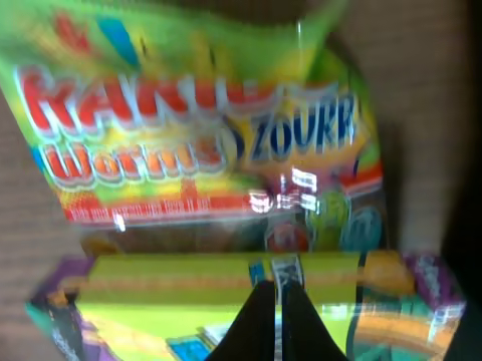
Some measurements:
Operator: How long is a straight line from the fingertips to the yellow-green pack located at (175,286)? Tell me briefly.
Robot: The distance from the fingertips to the yellow-green pack located at (175,286) is 4.0 cm.
